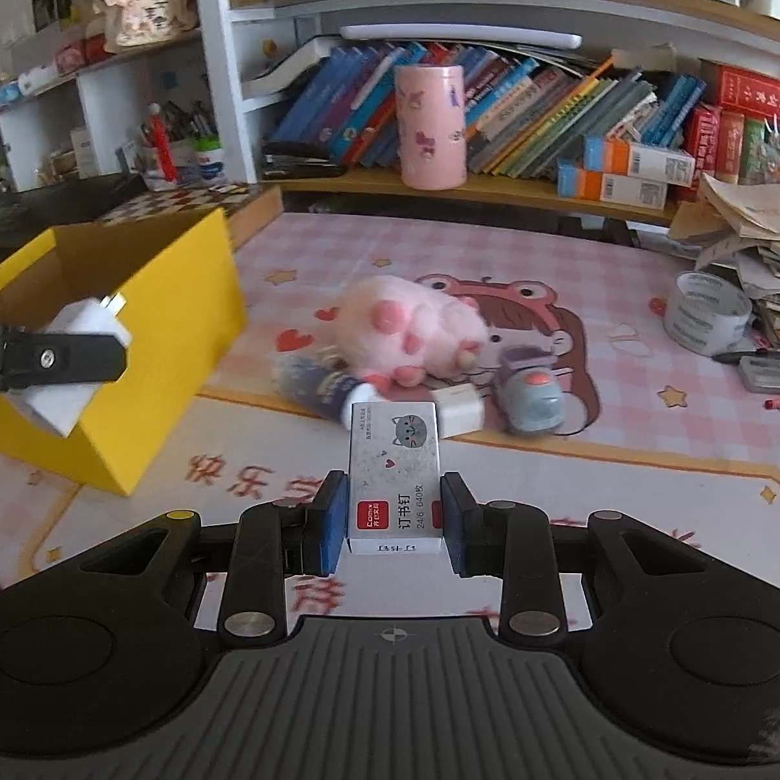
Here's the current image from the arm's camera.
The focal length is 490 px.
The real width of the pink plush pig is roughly 10.3 centimeters.
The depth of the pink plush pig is 31.0 centimeters.
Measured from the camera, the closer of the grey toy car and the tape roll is the grey toy car.
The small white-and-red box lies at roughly 13.5 centimeters from the camera.
